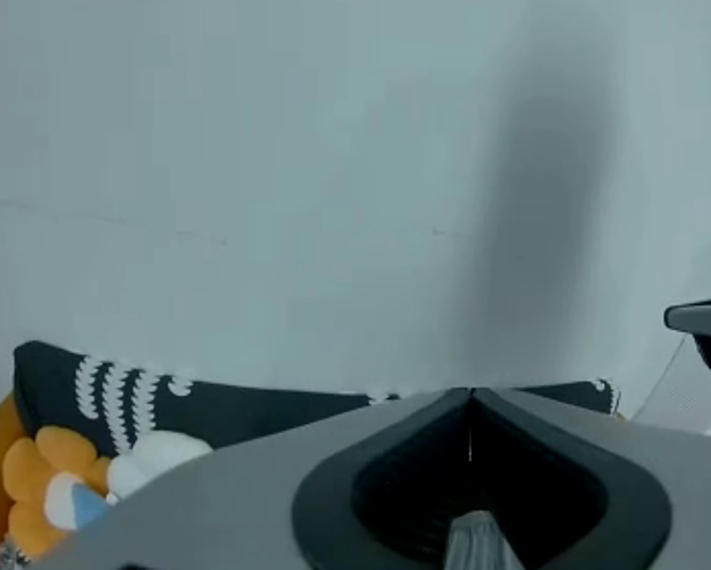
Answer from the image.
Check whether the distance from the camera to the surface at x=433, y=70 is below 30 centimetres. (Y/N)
N
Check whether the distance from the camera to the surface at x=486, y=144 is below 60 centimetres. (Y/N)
Y
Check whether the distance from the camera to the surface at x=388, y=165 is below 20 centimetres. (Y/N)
N
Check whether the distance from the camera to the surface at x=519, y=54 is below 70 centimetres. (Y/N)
Y
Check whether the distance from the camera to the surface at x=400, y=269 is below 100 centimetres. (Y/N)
Y
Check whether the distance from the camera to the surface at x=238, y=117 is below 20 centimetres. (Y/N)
N
